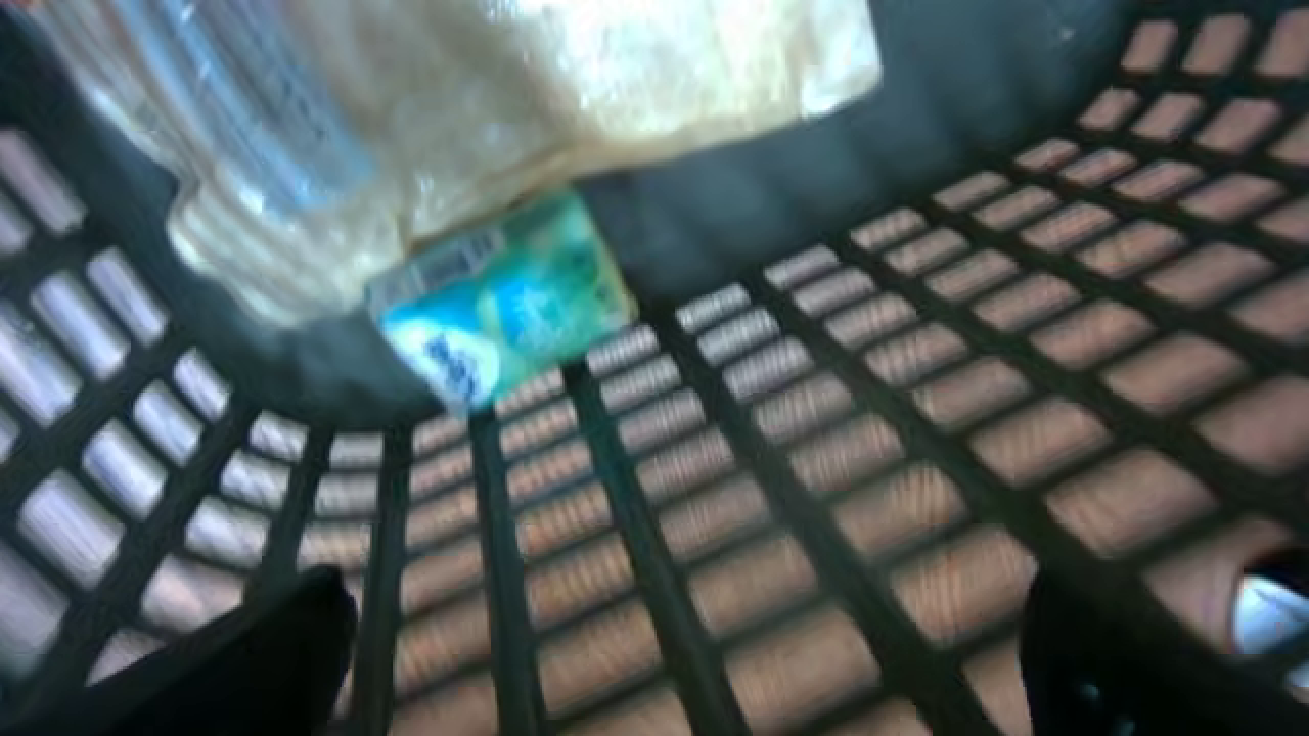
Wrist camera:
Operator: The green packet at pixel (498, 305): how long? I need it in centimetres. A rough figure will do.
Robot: 7 cm
